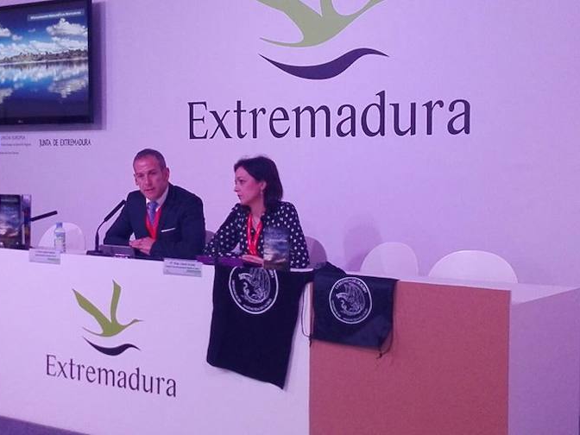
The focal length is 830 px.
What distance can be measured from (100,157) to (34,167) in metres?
0.65

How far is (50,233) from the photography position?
16.0ft

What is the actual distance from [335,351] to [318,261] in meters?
2.12

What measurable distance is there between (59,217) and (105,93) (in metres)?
0.98

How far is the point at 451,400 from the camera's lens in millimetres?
2745

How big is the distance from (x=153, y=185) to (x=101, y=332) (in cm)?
105

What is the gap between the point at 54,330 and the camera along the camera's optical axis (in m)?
3.62

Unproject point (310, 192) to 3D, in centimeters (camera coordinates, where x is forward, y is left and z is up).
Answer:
(508, -12, 16)

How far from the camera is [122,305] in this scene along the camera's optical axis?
3.44m

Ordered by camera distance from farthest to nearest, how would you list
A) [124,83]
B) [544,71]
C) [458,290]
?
1. [124,83]
2. [544,71]
3. [458,290]

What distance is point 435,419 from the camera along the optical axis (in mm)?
2780

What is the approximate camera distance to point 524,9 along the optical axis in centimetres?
436

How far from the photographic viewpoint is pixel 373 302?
2.85 meters

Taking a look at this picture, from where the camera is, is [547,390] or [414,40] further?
[414,40]

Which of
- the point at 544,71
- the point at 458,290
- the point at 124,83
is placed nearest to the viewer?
the point at 458,290

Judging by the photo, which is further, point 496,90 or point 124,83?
point 124,83

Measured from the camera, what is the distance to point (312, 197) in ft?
16.6

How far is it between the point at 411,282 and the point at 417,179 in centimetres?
200

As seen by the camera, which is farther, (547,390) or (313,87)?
(313,87)

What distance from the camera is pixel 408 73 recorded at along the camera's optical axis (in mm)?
4713

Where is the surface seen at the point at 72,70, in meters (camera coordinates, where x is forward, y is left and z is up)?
(5.68, 1.52, 1.02)

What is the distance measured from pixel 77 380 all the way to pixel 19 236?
0.73 meters

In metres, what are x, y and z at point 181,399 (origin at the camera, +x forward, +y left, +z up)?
(3.31, 0.44, -0.73)
